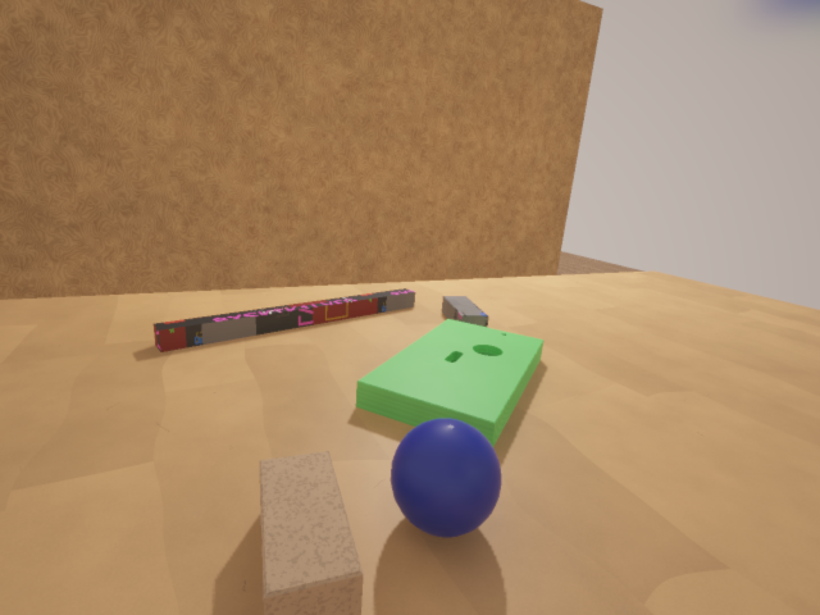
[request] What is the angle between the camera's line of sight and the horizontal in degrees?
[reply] 17°
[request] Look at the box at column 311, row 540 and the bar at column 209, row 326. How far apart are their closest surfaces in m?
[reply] 0.18 m
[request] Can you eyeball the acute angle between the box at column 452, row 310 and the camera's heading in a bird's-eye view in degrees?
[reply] 12°
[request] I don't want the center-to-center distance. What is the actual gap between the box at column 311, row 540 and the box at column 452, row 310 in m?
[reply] 0.23 m
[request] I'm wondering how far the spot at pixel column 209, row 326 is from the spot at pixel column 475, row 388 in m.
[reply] 0.20 m
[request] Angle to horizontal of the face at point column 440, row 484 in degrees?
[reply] 63°
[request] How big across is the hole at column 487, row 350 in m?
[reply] 0.02 m
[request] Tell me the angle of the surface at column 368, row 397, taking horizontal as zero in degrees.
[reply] 90°
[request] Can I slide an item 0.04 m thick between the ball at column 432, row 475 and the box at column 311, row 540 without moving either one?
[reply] nope
